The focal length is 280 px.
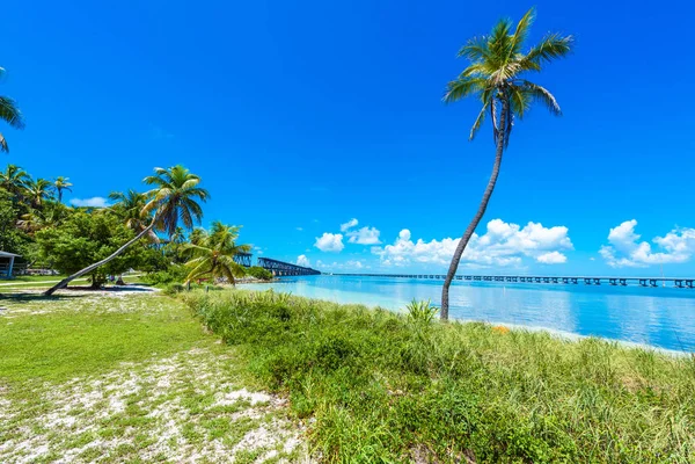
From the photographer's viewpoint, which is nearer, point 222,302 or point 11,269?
point 222,302

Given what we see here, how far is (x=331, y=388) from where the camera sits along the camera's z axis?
4.23 metres

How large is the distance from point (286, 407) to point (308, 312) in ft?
22.0

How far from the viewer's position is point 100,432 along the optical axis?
3660 millimetres

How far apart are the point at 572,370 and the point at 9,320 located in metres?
16.7

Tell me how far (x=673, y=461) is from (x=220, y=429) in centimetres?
480

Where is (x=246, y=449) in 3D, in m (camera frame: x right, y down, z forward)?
(-1.20, 2.57, 3.33)

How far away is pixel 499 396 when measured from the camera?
387 cm

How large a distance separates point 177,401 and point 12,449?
1723 millimetres

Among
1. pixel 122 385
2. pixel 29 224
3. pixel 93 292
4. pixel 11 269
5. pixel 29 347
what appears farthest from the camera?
pixel 29 224

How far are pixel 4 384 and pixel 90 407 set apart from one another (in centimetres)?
234

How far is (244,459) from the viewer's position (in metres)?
3.15

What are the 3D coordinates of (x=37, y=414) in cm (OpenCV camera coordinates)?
(-448, 264, 407)

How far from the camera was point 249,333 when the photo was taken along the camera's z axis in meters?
7.91

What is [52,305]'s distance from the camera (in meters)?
13.4

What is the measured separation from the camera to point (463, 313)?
21.8m

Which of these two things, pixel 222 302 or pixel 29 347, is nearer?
pixel 29 347

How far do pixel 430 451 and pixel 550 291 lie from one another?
6797 cm

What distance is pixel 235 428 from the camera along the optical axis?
376cm

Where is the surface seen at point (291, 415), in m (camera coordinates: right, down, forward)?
(-0.81, 2.66, 4.07)

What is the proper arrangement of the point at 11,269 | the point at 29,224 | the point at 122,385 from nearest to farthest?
1. the point at 122,385
2. the point at 11,269
3. the point at 29,224

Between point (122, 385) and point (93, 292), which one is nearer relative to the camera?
point (122, 385)

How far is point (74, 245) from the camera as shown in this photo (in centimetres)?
1870
